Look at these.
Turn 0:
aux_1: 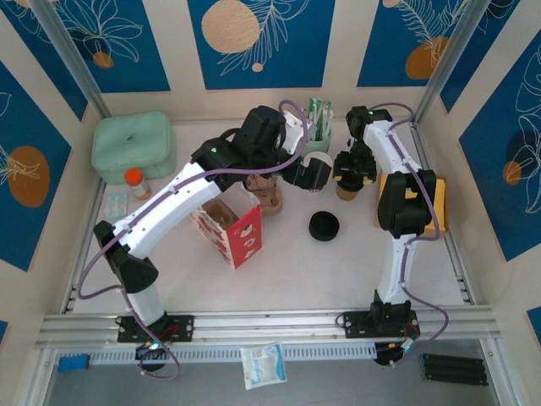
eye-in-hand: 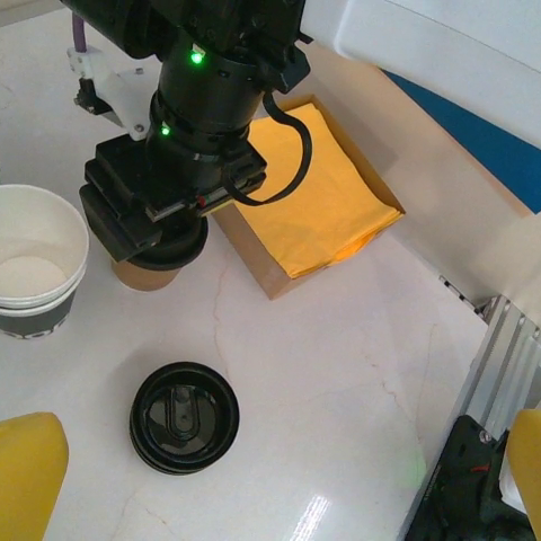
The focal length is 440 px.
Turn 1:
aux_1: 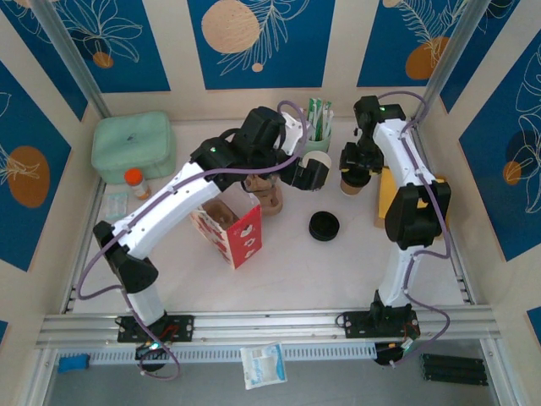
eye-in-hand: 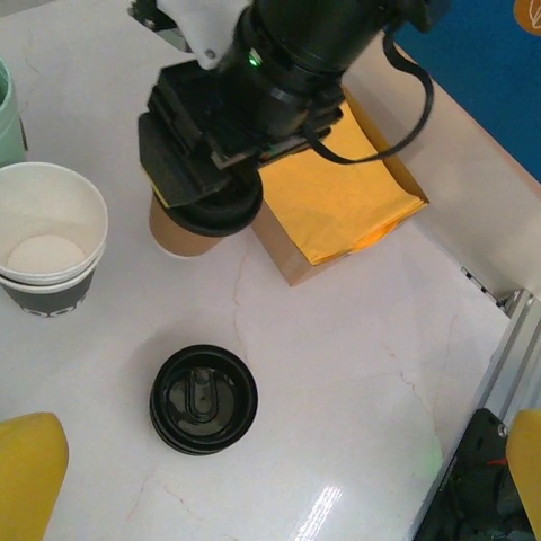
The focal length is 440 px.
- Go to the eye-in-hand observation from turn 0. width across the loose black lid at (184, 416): 0.090 metres.
